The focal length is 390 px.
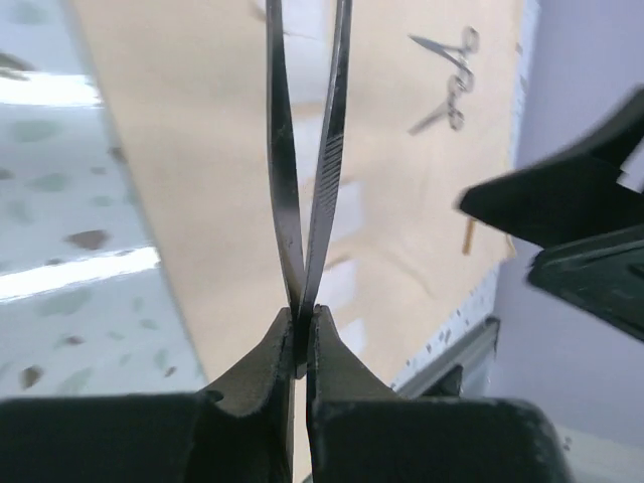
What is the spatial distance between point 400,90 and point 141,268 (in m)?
0.31

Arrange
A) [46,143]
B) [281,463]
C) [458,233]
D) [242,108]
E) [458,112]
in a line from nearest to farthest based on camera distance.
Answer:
[281,463], [46,143], [242,108], [458,112], [458,233]

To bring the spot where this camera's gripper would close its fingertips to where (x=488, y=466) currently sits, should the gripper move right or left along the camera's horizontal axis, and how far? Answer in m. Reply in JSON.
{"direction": "right", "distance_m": 0.021}

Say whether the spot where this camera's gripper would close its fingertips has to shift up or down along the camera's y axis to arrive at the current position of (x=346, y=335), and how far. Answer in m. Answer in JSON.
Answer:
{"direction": "down", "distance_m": 0.073}

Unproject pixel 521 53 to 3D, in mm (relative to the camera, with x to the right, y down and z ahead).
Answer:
(318, -314, 638)

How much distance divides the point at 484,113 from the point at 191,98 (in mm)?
467

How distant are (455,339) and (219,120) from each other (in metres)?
0.57

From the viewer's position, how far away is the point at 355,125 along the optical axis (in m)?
0.36

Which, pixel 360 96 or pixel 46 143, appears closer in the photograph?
pixel 46 143

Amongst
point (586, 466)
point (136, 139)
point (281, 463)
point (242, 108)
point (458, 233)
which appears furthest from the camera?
point (586, 466)

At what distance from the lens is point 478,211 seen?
8.18 inches

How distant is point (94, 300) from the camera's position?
227mm

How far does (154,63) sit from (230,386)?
8.39 inches

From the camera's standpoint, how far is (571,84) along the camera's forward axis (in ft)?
2.24

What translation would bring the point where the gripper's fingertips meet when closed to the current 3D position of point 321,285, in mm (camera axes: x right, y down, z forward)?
(1, 14, 224)

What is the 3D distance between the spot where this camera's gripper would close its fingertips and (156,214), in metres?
0.14

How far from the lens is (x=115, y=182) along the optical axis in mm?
222

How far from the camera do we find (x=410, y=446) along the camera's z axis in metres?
0.03

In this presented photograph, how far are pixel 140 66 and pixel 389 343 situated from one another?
0.40 meters

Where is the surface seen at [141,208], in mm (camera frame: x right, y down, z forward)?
(-113, -22, 235)

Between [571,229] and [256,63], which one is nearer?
[571,229]

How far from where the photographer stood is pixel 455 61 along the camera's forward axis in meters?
0.48

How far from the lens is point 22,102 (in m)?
0.18

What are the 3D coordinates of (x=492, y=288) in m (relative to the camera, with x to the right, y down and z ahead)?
(0.327, 0.087, 0.780)

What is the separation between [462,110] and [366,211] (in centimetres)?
23.0

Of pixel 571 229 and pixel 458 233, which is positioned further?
pixel 458 233

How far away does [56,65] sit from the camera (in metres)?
0.19
